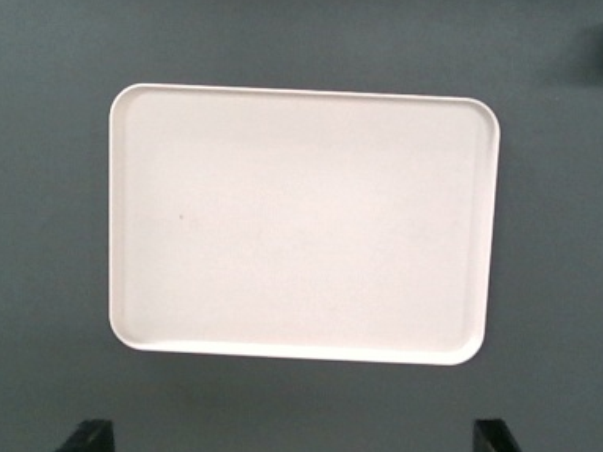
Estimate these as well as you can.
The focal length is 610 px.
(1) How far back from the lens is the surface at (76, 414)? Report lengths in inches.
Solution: 25.3 in
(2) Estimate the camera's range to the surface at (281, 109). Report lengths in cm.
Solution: 59.3 cm
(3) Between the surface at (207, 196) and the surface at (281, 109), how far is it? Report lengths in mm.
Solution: 113 mm
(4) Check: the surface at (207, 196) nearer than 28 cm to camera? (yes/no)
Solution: no
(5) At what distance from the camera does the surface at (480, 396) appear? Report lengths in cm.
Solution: 62.1 cm
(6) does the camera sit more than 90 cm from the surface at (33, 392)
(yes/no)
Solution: no
